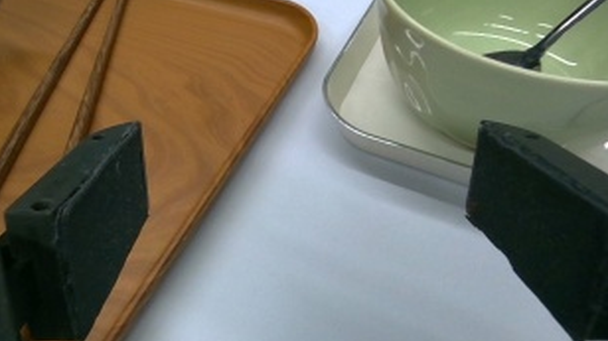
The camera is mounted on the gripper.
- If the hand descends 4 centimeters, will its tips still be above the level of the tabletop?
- Yes.
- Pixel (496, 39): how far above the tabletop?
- Its height is 1.7 centimeters.
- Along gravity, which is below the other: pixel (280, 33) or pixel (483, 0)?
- Pixel (280, 33) is lower.
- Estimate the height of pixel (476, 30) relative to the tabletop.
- It's 2.0 centimeters up.
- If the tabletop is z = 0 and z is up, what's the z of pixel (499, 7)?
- It's 2.9 centimeters up.
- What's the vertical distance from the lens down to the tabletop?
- The camera is at 15.2 centimeters.
